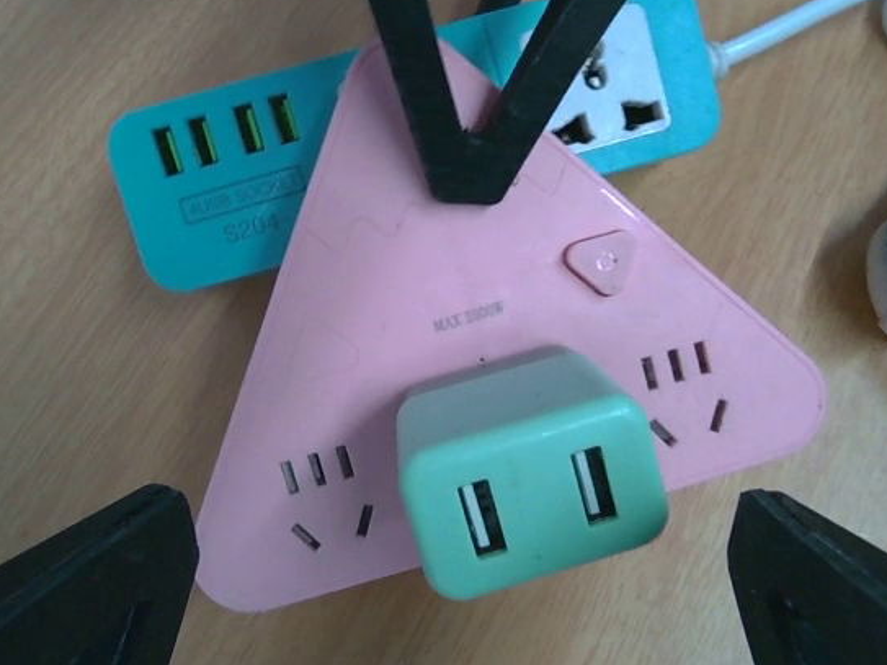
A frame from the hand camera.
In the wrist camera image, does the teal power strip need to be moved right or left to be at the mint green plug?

right

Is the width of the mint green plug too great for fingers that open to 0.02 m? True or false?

true

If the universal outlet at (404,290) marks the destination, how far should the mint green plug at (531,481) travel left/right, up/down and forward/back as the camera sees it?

left 0.023 m, up 0.030 m, forward 0.046 m

